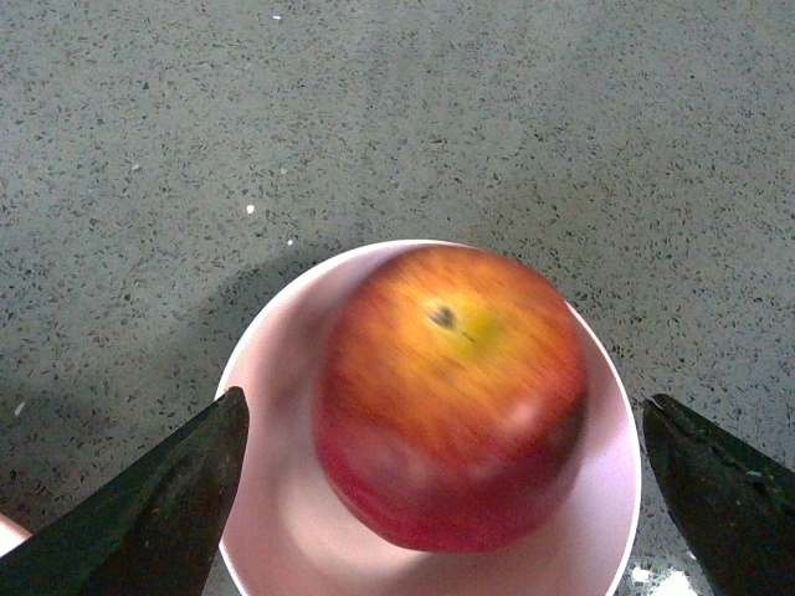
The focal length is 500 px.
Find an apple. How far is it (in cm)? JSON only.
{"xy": [451, 390], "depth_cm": 9.9}
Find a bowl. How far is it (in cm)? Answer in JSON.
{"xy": [291, 540], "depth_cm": 14.0}
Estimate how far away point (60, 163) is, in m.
0.193
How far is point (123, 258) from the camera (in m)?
0.181
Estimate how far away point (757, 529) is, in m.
0.073
